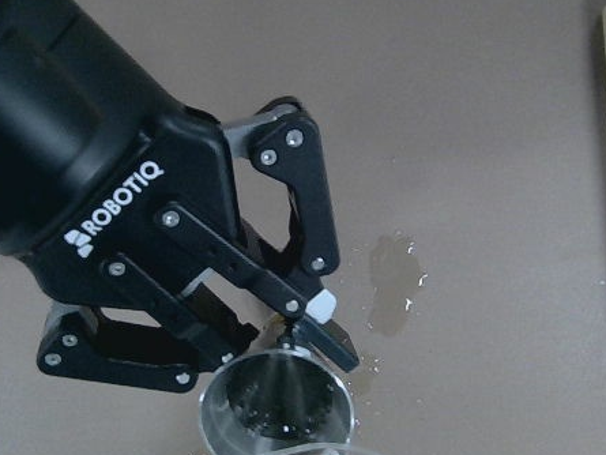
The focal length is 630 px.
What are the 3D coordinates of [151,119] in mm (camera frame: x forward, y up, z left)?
(196, 34, 47)

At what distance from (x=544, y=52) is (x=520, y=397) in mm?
206

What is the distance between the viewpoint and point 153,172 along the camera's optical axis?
20.2 centimetres

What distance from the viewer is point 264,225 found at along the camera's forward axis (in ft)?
1.268

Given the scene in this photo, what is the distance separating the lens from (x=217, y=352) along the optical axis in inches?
9.42

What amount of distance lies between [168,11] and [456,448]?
32.2cm

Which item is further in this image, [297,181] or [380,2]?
[380,2]

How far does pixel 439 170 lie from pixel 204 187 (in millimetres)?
207

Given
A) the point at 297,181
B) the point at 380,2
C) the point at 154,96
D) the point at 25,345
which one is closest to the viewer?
the point at 154,96

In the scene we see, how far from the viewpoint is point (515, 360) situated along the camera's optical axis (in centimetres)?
39.2

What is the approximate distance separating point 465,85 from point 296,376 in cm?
23.5

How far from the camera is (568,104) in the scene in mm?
377

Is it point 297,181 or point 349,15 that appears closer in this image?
point 297,181

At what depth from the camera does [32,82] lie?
0.138 meters

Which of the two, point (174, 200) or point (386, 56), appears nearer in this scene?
point (174, 200)

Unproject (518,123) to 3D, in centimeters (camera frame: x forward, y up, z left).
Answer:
(37.8, 6.0, -12.5)

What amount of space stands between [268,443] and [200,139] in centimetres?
10.4

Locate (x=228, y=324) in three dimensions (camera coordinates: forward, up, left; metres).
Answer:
(0.249, -0.039, 0.030)

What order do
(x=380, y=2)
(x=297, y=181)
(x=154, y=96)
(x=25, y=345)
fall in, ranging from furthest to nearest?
(x=25, y=345)
(x=380, y=2)
(x=297, y=181)
(x=154, y=96)

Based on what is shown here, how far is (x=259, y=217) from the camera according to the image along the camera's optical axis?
1.268 feet

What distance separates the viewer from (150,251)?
214mm

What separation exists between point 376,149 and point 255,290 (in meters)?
0.176

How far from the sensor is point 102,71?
184 millimetres
